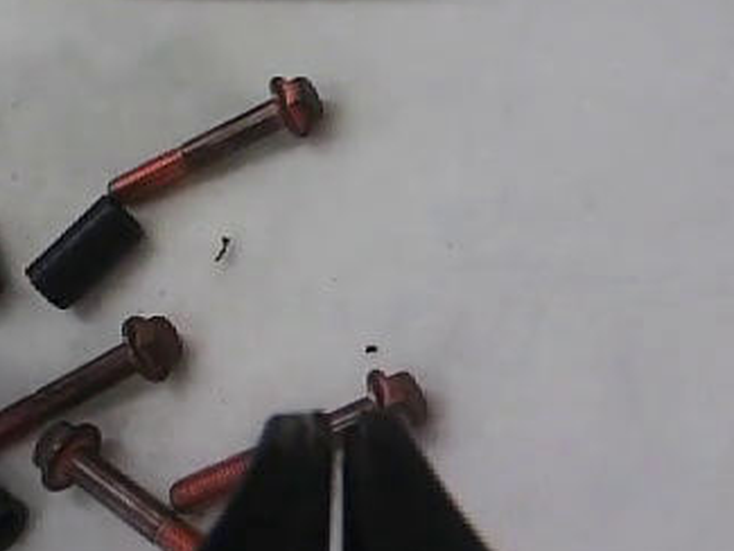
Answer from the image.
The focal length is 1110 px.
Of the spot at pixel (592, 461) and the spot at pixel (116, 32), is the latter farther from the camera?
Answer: yes
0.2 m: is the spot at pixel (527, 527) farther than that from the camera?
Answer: yes
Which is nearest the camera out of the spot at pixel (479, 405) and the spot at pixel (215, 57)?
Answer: I'd say the spot at pixel (479, 405).
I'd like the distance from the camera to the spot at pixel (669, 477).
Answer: About 0.272 m.
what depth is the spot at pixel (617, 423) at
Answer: Around 0.279 m.
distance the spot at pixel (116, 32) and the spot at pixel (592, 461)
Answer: Somewhere around 0.212 m.
